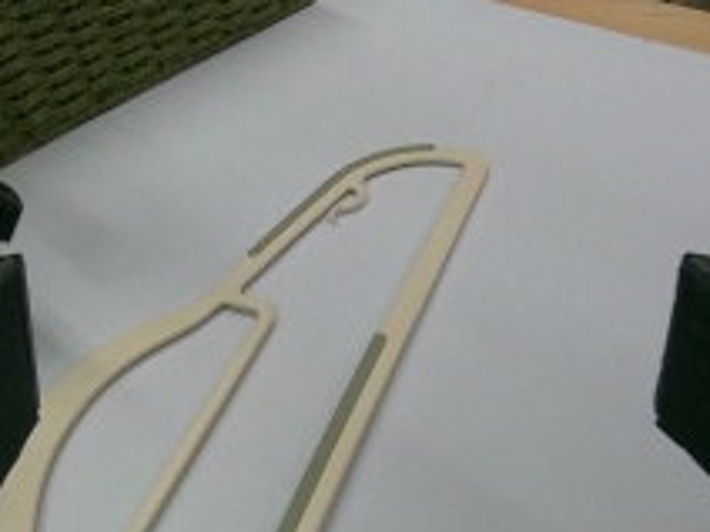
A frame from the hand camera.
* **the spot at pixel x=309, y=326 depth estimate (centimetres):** 30.4
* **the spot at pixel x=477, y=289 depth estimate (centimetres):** 31.3
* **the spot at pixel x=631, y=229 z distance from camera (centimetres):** 33.4
